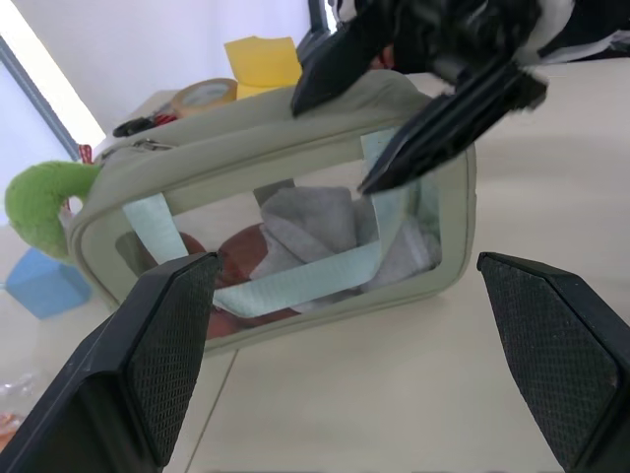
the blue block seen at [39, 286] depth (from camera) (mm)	358
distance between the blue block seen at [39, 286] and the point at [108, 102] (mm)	584
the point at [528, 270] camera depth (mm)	81
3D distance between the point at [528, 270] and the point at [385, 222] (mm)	164
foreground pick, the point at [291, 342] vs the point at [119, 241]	point at [119, 241]
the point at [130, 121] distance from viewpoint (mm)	624
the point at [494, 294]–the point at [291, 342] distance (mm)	231
